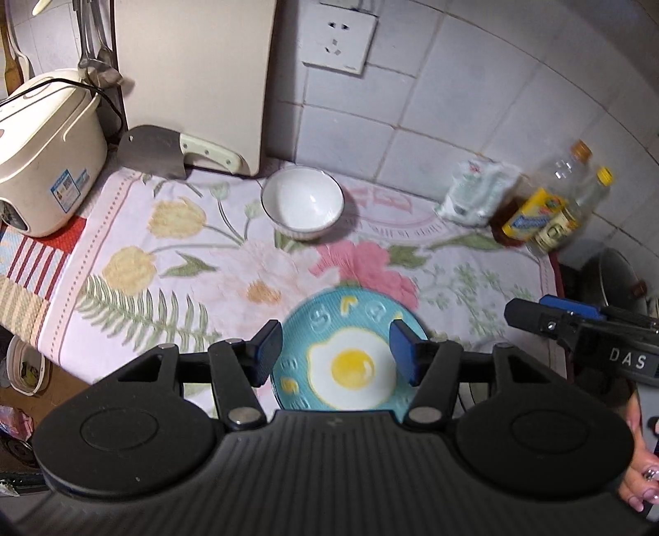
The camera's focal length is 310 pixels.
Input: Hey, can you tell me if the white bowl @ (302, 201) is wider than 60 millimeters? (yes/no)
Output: Yes
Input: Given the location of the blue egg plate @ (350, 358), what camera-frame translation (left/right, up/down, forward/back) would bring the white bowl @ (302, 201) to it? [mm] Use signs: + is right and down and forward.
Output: [68, 212, -109]
